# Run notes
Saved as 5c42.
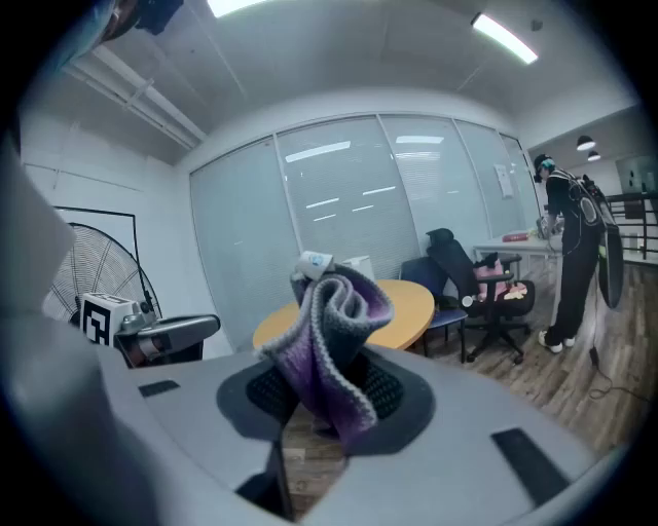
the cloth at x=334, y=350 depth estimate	6.9 cm.
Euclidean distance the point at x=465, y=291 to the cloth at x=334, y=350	140.3 cm.
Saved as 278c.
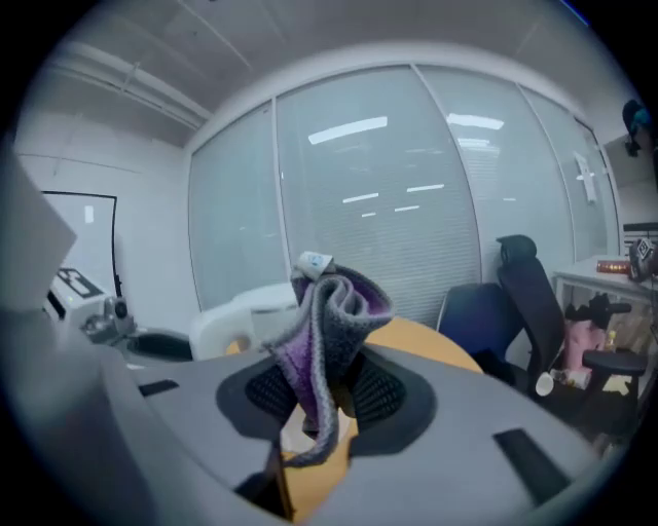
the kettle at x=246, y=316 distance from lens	13.9 cm.
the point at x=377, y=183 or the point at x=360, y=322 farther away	The point at x=377, y=183.
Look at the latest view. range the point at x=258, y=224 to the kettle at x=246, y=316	92.8 cm.
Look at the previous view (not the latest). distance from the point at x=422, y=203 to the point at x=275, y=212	137.3 cm.
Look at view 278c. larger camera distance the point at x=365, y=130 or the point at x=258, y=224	The point at x=258, y=224.
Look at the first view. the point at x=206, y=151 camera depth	120.2 cm.
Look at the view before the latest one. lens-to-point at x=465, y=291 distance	98.2 cm.
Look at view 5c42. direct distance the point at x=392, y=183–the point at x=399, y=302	113.5 cm.
